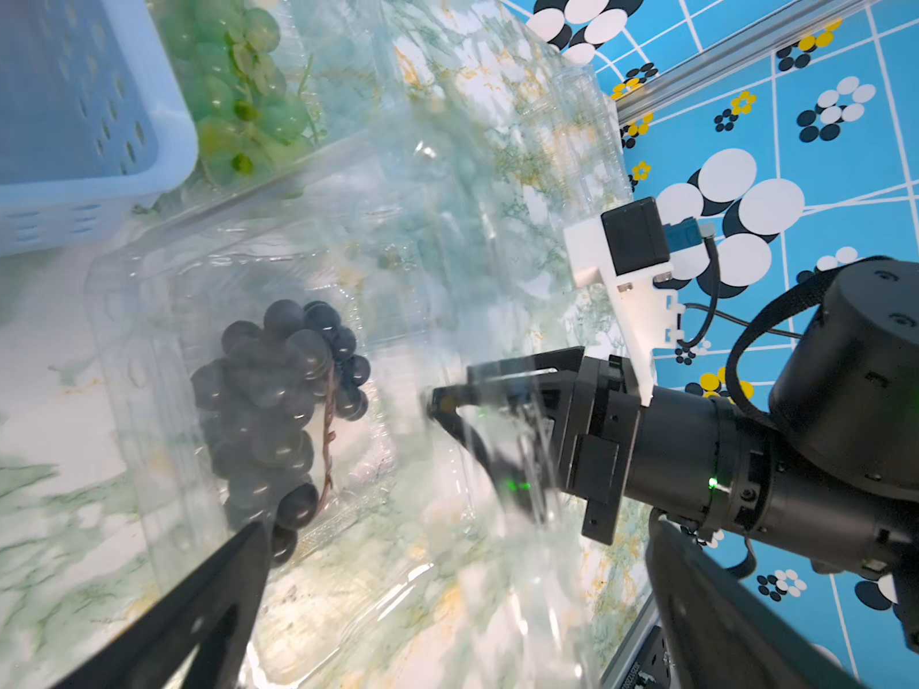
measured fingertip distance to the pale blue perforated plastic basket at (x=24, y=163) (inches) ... 8.4
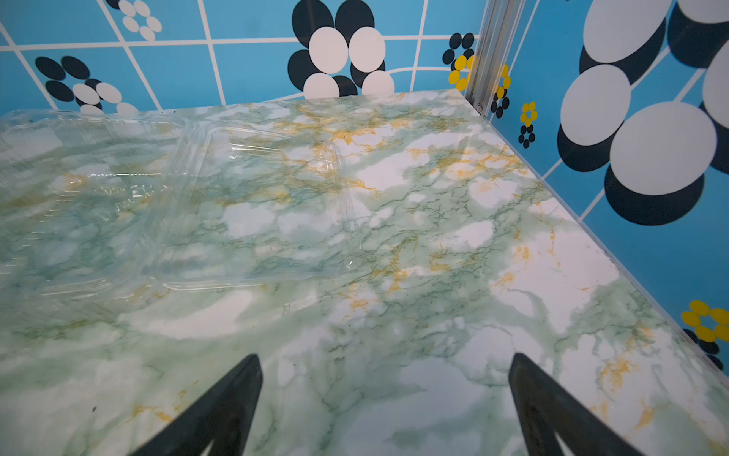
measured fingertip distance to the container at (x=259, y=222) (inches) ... 7.2
